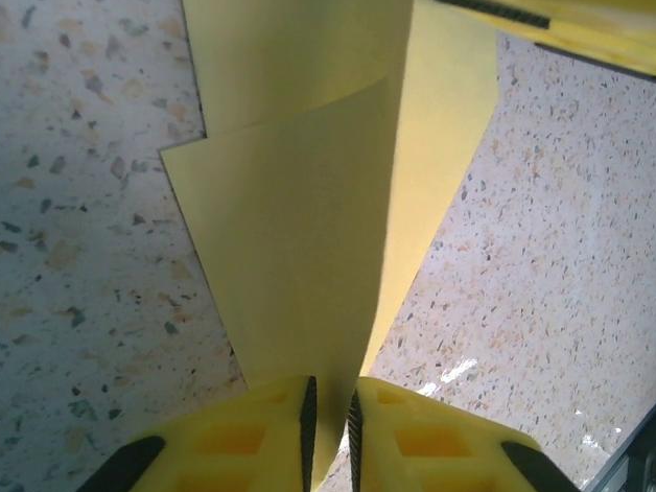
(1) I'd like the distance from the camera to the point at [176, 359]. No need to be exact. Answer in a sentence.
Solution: The estimated depth of the point at [176, 359] from the camera is 8 cm.
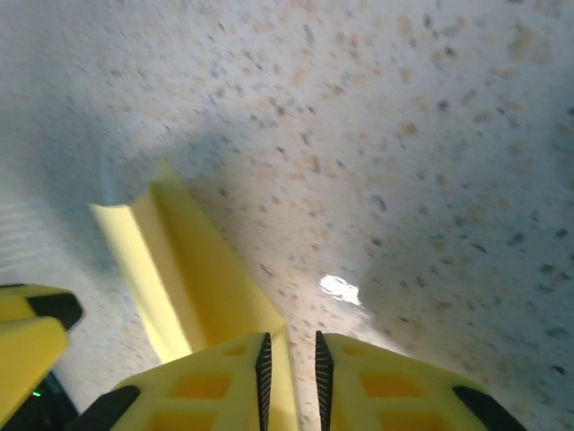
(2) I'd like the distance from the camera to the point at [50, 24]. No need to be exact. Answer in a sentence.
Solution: The estimated depth of the point at [50, 24] from the camera is 21 cm.
